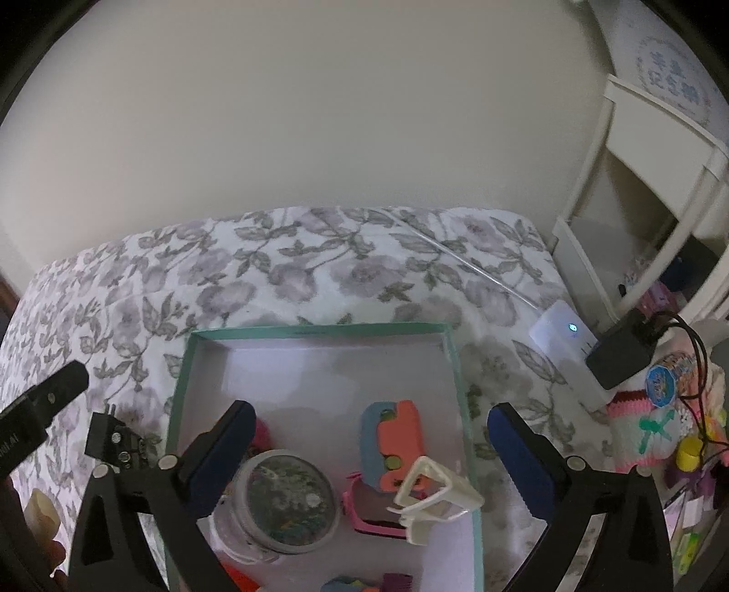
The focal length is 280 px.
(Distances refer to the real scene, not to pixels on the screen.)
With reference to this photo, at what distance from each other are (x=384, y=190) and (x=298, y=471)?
1.125ft

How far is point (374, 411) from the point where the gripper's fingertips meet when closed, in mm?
67

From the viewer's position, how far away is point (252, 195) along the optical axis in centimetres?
34.8

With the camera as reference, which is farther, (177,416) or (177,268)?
(177,268)

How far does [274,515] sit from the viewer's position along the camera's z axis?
123mm

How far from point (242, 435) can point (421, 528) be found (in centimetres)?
12.1

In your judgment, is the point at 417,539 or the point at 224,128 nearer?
the point at 417,539

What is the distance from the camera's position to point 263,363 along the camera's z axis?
231mm

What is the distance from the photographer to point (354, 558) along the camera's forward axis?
0.145 metres

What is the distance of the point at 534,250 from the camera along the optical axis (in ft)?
1.051

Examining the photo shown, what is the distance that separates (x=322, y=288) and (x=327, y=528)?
0.711ft

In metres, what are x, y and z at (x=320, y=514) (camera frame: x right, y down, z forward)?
(-0.029, 0.115, 0.136)

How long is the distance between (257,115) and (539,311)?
407 mm

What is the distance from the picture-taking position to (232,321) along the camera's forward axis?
25.8 centimetres

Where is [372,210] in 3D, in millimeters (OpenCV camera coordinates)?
(5, -148, 354)

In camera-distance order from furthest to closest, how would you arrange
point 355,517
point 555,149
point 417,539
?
point 555,149 > point 355,517 > point 417,539

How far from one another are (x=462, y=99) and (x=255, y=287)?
33.0 centimetres

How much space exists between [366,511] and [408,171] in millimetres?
374

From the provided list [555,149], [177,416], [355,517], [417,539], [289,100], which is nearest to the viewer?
[417,539]

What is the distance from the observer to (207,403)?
0.686 ft

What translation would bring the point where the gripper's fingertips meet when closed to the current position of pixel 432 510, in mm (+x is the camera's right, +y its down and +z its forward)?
(36, 77, 7)

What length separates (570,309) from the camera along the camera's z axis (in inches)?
9.16

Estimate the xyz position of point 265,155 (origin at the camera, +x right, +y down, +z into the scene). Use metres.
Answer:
(-0.137, -0.218, 0.303)

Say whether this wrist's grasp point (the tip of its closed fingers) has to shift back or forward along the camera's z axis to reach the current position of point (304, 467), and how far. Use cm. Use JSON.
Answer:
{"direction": "forward", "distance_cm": 2.7}

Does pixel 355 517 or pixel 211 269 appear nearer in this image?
pixel 355 517

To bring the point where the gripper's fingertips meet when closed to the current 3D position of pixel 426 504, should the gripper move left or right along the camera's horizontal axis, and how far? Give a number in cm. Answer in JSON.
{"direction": "right", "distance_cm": 2.9}

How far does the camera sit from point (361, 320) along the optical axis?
0.259 metres
